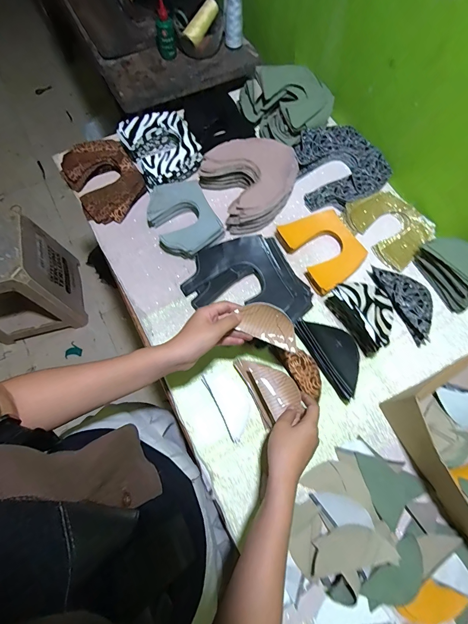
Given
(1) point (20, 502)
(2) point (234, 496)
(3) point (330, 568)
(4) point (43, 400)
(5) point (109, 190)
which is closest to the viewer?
(1) point (20, 502)

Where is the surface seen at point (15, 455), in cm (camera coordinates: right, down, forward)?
(-16.3, 10.7, 23.6)

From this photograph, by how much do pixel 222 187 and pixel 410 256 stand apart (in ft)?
1.316

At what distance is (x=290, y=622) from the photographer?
426 mm

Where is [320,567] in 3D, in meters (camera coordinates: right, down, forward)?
(0.115, 0.341, 0.423)

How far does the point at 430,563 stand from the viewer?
441mm

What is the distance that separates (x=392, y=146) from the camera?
63.8 cm

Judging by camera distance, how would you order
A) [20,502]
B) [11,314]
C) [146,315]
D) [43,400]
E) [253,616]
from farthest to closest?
1. [11,314]
2. [146,315]
3. [43,400]
4. [253,616]
5. [20,502]

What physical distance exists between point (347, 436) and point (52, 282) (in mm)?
1052

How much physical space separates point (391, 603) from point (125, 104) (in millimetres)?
1064

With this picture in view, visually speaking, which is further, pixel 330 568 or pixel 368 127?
pixel 368 127

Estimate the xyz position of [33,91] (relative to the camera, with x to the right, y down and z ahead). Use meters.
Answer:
(-1.093, -1.204, 1.729)

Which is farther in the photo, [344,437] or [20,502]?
[344,437]

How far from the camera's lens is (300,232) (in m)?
0.613

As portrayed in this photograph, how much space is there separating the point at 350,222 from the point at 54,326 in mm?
1123

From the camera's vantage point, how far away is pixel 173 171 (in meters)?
0.636

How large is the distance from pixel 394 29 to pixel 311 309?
487 mm

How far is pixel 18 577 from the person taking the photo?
0.172 metres

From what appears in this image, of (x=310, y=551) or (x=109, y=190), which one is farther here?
(x=109, y=190)

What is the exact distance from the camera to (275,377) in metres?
0.494

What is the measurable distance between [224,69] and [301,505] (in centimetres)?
96.9

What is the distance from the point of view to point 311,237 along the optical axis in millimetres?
622

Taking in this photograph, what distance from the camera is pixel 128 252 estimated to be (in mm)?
625
